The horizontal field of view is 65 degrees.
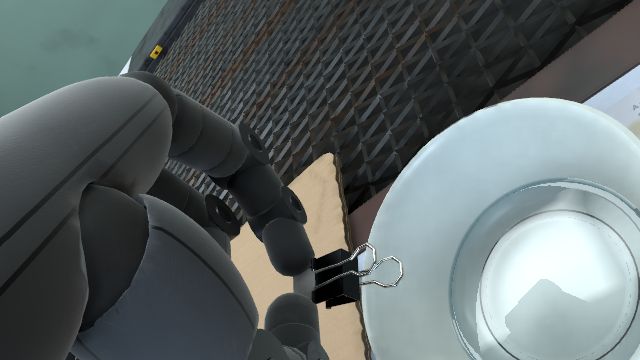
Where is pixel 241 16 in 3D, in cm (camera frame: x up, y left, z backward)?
(22.4, 10.7, -69.1)

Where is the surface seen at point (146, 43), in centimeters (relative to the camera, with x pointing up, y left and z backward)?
(28.3, 35.9, -104.6)

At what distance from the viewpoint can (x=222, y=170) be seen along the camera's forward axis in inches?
6.35

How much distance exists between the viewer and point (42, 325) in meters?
0.06

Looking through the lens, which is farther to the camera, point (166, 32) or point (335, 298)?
point (166, 32)

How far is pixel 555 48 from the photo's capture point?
0.858 ft

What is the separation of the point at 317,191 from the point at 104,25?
3.686 ft

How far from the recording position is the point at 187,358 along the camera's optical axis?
87 mm

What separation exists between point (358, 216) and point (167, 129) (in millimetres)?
200

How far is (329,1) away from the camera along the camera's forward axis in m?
0.52

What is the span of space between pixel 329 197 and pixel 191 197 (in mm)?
170

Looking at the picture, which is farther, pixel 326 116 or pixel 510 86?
pixel 326 116

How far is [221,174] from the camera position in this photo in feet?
0.54

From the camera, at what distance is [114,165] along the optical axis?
9.2cm

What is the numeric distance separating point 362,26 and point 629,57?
251mm

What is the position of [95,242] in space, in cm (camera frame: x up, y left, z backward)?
(-1.0, 3.5, -7.8)

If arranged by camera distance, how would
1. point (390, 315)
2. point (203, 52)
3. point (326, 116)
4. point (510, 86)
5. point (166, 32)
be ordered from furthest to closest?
point (166, 32)
point (203, 52)
point (326, 116)
point (510, 86)
point (390, 315)

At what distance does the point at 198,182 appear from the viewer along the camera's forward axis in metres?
0.58

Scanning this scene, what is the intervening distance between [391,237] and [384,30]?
0.26m

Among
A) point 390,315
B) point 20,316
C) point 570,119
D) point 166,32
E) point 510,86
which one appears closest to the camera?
point 20,316

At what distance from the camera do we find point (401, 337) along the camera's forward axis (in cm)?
19.0

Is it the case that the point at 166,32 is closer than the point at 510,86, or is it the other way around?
the point at 510,86
